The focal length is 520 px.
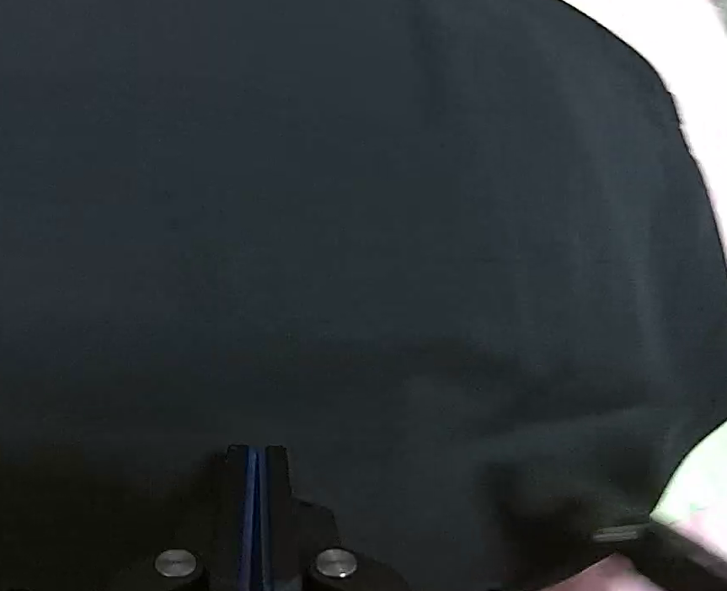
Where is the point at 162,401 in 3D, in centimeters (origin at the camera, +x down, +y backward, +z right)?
(2.9, -13.4, -5.5)

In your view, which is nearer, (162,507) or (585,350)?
(162,507)

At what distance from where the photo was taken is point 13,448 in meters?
0.11

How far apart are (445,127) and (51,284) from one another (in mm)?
146

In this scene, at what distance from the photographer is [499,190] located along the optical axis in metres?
0.20

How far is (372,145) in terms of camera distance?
0.571 ft

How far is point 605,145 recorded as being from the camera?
0.24 meters

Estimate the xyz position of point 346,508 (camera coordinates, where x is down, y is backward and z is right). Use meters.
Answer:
(0.064, -0.148, -0.004)

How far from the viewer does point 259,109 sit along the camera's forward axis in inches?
6.27

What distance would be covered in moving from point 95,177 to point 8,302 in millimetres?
45

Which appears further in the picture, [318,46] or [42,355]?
[318,46]

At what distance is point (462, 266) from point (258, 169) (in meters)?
0.08

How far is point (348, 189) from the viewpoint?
0.17 metres

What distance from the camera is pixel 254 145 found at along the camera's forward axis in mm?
157

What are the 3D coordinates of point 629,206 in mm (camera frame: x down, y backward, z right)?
(-46, -239, 138)

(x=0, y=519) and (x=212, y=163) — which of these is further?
(x=212, y=163)

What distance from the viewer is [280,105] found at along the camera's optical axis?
0.16m

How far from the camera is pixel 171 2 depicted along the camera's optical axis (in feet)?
0.50

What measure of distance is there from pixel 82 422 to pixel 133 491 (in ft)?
0.08

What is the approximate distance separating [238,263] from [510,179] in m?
0.11

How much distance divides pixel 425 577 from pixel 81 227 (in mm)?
154
